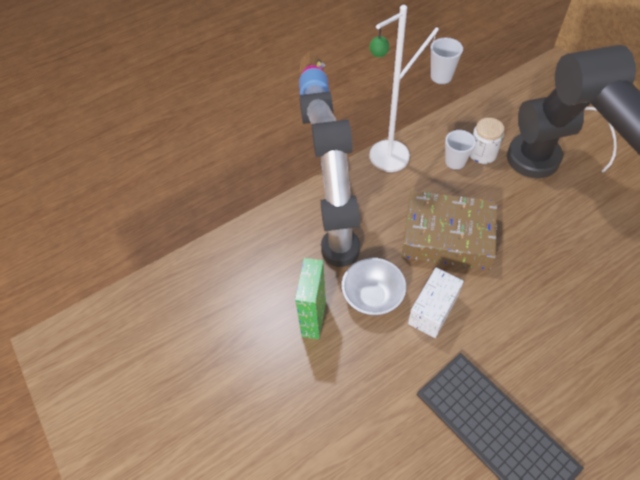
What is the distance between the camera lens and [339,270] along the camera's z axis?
1288 mm

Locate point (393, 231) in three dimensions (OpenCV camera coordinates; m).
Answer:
(0.178, -0.021, 1.341)

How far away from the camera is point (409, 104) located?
2.553m

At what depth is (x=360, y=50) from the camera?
2775 millimetres

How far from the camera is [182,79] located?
8.889 feet

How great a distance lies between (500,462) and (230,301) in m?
0.645

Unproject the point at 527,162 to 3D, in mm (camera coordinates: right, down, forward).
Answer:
(524, -196, 1397)

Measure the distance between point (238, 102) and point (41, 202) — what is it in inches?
38.07

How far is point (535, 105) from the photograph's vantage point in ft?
4.197

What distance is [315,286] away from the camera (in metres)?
1.065

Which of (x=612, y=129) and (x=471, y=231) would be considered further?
(x=612, y=129)

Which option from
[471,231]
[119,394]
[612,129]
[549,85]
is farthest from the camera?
[549,85]

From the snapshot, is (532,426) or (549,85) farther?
(549,85)

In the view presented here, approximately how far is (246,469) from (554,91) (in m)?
1.021

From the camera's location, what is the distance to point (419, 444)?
1.069 m

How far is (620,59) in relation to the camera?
3.547 feet

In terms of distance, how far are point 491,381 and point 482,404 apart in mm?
55
